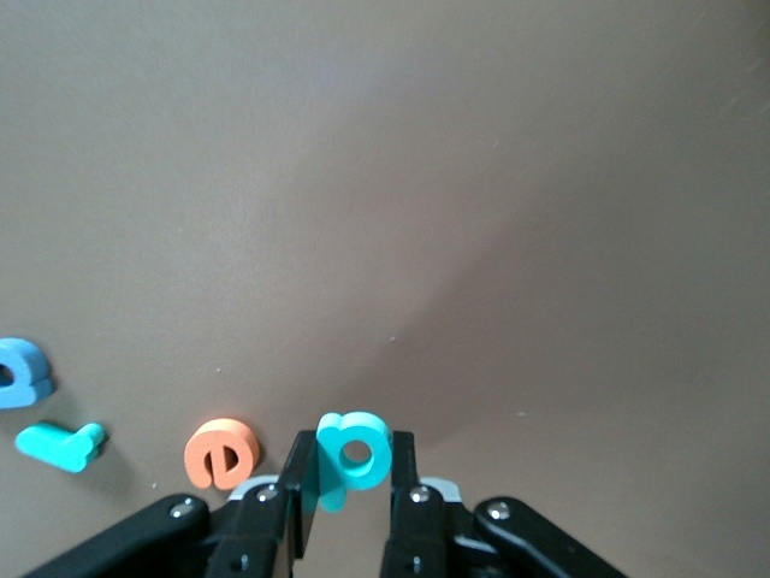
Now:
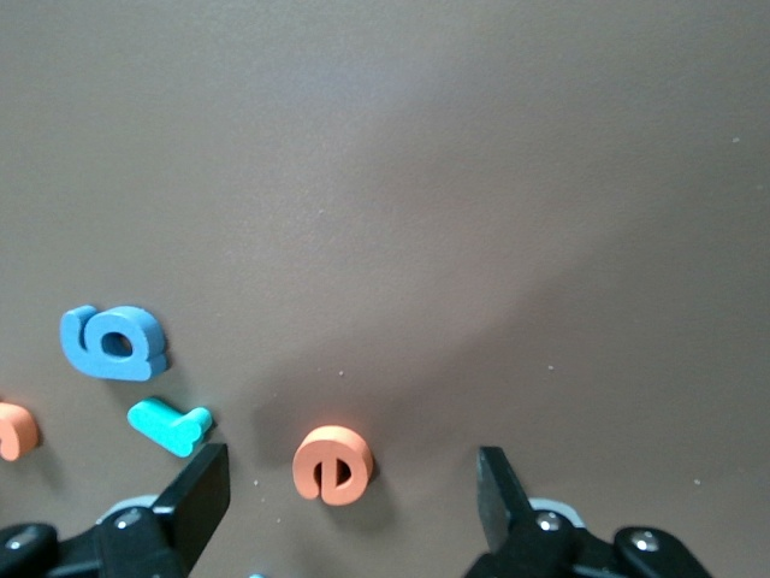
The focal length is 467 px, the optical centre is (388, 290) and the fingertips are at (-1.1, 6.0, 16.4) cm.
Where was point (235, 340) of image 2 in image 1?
[117, 355]
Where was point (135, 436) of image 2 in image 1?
[25, 461]
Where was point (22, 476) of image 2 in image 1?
out of view
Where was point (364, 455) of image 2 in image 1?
[248, 439]
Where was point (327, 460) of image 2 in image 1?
[215, 449]
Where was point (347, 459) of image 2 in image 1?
[232, 444]
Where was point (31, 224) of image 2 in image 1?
out of view
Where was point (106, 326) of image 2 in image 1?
out of view
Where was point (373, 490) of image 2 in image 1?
[262, 469]
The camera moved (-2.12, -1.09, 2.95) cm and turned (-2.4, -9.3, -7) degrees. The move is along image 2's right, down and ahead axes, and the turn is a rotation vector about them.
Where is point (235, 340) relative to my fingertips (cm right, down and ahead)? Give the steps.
Same point in image 1: (117, 355)
Lens distortion: small
Without the rotation = (117, 355) rotated by (2.4, 9.3, 7) degrees = (207, 305)
Parallax in y = 305 − 340 = -35 px
Pixels from centre = 305 − 290 = 15 px
Depth = (focal length × move down − pixels from centre × move ahead) ÷ parallax = (467 × (-1.09) − 15 × 2.95) ÷ (-35) = (-509.03 − 44.25) ÷ (-35) = -553.28 ÷ (-35) = 15.8 cm
Right of the camera = (x − centre x) × depth ÷ focal length = (235 − 388) × 15.8 ÷ 467 = -5.2 cm
Down from the camera = (y − centre y) × depth ÷ focal length = (340 − 290) × 15.8 ÷ 467 = 1.7 cm
Offset = (right, down, depth) − fingertips = (-5.2, 1.7, 15.8) − (-1.1, 6.0, 16.4) = (-4.1, -4.3, -0.6) cm
Between the fingers? no
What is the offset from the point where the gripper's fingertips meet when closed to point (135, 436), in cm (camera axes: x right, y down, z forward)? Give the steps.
Same point in image 1: (25, 461)
Lens distortion: small
Without the rotation = (25, 461) rotated by (2.4, 9.3, 7) degrees = (123, 387)
Parallax in y = 387 − 436 = -49 px
Pixels from centre = 387 − 290 = 97 px
Depth = (focal length × move down − pixels from centre × move ahead) ÷ parallax = (467 × (-1.09) − 97 × 2.95) ÷ (-49) = (-509.03 − 286.15) ÷ (-49) = -795.18 ÷ (-49) = 16.2 cm
Right of the camera = (x − centre x) × depth ÷ focal length = (135 − 388) × 16.2 ÷ 467 = -8.8 cm
Down from the camera = (y − centre y) × depth ÷ focal length = (436 − 290) × 16.2 ÷ 467 = 5.1 cm
Offset = (right, down, depth) − fingertips = (-8.8, 5.1, 16.2) − (-1.1, 6.0, 16.4) = (-7.7, -0.9, -0.2) cm
Between the fingers? no
